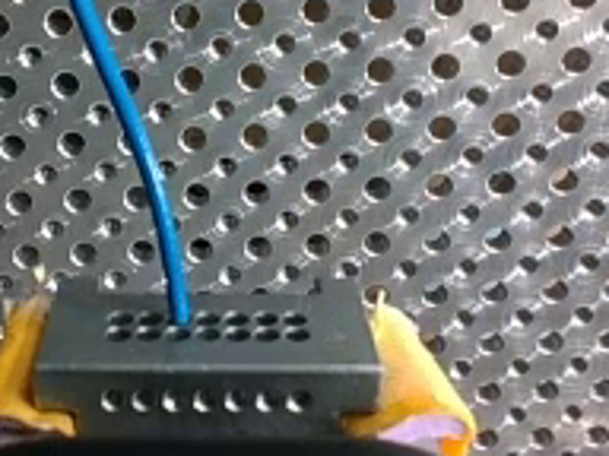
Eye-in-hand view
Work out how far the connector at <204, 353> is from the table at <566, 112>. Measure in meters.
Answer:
Looks like 0.234 m.
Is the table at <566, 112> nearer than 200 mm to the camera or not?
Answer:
no
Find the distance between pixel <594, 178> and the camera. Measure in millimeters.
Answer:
Looks like 326 mm.
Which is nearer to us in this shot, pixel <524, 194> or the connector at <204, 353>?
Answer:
The nearer one is the connector at <204, 353>.
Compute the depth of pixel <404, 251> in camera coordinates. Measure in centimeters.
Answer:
Close to 33.2 cm.
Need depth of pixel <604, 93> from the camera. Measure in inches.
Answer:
It's roughly 12.5 in from the lens.
